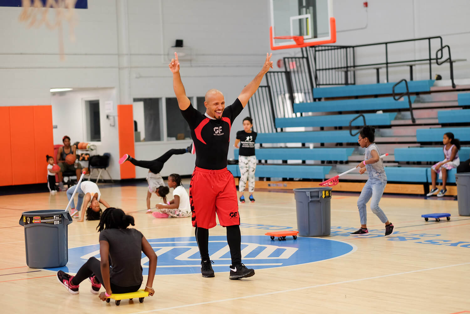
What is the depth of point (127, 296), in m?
5.422
